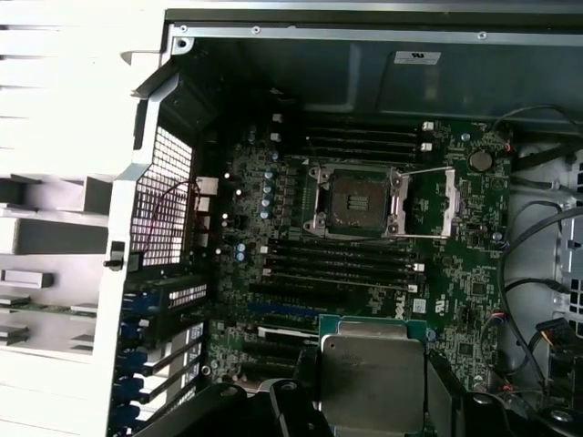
straight-line distance the motherboard seen at [460, 291] to the cpu seen at [373, 375]: 24cm
the spot at [493, 299] z distance from camera: 34cm
the spot at [276, 52] to the spot at [483, 50] dist: 14cm
measured depth of the motherboard seen at [460, 291]: 34cm
which nearer the spot at [228, 400] vs the cpu seen at [373, 375]: the spot at [228, 400]
which farther the spot at [300, 390] vs the spot at [483, 50]: the spot at [483, 50]
